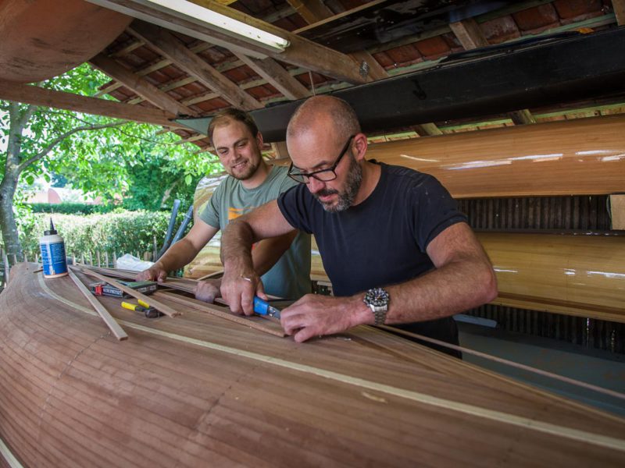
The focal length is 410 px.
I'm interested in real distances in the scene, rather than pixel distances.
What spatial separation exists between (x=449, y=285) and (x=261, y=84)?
386cm

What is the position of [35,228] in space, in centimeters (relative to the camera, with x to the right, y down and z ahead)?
(-683, -13, 1019)

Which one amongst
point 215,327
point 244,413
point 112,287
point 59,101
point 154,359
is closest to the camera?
point 244,413

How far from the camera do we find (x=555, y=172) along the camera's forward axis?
314 cm

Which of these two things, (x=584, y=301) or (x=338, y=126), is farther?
(x=584, y=301)

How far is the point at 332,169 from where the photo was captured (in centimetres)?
175

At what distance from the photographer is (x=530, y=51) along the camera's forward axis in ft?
9.24

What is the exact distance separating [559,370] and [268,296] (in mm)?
2499

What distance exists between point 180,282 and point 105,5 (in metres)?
1.67

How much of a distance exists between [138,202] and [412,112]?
71.2 ft

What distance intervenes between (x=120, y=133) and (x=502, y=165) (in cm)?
997

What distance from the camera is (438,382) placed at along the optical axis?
113 cm

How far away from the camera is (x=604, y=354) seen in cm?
362

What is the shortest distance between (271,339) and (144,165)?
2277cm

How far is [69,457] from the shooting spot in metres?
1.20

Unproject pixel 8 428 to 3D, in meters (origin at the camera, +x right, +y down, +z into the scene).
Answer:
(-1.11, 0.71, 1.50)

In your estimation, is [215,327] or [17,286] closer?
[215,327]

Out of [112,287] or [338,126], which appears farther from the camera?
[112,287]

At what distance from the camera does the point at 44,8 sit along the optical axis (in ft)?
8.57

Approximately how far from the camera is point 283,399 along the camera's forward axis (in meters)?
1.07

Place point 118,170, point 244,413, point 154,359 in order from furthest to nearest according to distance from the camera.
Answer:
point 118,170
point 154,359
point 244,413

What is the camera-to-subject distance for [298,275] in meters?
2.80

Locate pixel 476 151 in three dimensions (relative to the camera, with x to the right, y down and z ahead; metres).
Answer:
(1.41, -0.70, 3.53)
